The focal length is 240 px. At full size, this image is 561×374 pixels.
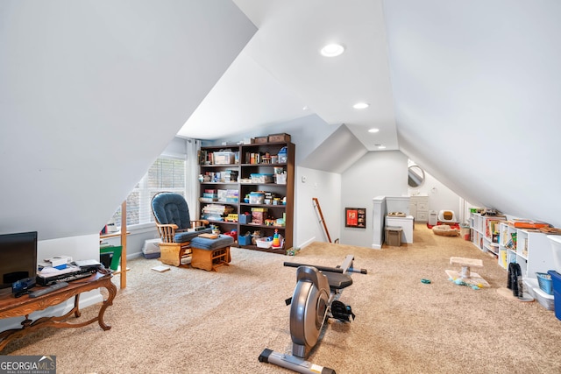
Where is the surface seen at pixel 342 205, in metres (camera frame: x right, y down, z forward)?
(1.91, 0.57, 7.43)

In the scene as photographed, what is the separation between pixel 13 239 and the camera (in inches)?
68.9

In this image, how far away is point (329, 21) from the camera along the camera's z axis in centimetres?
160

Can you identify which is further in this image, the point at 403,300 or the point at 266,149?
the point at 266,149

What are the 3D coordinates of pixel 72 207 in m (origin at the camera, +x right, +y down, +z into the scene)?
(-1.81, 0.18, 2.09)

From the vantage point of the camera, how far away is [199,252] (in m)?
3.57

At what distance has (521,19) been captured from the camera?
804 mm

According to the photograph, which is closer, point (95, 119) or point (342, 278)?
point (95, 119)

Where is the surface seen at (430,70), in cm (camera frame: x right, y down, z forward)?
(102, -79, 163)

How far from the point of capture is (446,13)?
1.05 m

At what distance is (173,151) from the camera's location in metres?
4.87

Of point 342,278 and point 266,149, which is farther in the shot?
point 266,149

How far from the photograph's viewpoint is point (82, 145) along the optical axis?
1.65 meters

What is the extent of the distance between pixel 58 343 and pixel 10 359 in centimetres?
27

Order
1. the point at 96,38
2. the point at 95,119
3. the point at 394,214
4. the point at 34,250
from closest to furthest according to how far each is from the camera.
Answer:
the point at 96,38 < the point at 95,119 < the point at 34,250 < the point at 394,214

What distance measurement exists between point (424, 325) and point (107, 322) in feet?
9.44

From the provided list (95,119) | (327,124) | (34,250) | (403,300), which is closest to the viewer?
(95,119)

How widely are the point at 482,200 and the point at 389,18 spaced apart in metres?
4.64

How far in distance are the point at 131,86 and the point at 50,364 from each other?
1.96 metres

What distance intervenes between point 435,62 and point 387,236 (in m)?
4.57

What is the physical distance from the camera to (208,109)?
3.78 m

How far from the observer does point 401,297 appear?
2750mm

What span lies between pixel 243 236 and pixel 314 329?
10.2 ft
